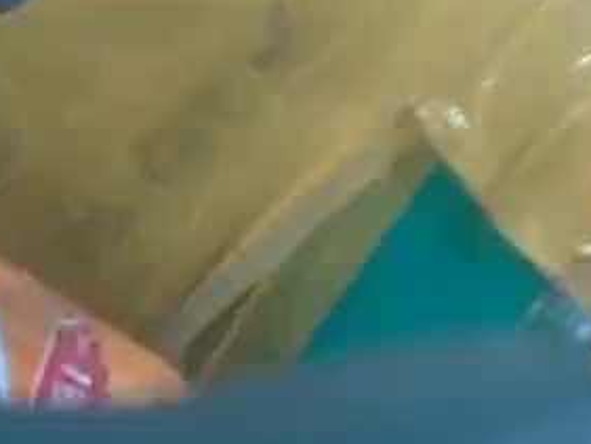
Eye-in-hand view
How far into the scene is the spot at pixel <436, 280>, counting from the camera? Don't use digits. two hundred twenty-eight millimetres
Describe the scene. A blurry close-up shows a large tan, shiny-looking surface with folds or edges filling most of the view. A teal area shows at the lower right, and an orange item with a dark pink and white patch is at the lower left. A blurred blue band runs along the bottom.
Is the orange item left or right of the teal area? Left
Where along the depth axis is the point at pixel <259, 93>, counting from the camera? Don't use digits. two hundred twenty millimetres
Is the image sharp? No, the image is blurry and low in detail.
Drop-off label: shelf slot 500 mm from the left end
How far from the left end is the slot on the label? 500 mm
